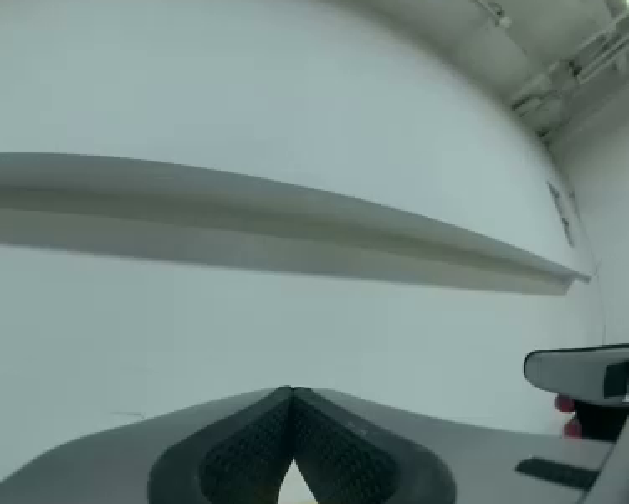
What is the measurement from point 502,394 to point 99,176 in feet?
5.19

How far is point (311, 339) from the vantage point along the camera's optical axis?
602mm

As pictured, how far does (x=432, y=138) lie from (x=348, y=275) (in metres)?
0.54

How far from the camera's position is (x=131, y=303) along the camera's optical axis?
1.459ft

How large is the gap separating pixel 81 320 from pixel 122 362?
0.421ft

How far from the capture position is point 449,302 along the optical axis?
2.858 feet

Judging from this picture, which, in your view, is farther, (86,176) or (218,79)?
(218,79)

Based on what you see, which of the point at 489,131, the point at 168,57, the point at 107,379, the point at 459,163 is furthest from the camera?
the point at 489,131

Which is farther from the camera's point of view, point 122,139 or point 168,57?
point 168,57

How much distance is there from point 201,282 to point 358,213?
0.42 m

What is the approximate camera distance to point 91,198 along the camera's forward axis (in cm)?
46.2

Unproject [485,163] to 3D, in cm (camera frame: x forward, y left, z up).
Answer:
(93.8, -71.0, 36.9)

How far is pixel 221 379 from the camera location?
1.576 feet

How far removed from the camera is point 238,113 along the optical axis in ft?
1.61

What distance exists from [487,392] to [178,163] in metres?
1.28

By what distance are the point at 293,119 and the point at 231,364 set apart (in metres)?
0.57

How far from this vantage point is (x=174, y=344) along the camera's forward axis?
1.514 ft

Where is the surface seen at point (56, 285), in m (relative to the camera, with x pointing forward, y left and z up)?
(0.375, 0.549, -0.063)

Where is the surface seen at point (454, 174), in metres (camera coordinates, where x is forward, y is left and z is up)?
(0.784, -0.462, 0.256)

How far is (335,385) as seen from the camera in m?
0.59

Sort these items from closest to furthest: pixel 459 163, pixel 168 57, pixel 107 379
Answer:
pixel 107 379
pixel 168 57
pixel 459 163

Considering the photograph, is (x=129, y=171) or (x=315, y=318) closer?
(x=129, y=171)

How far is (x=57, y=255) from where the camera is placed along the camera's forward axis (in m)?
0.39
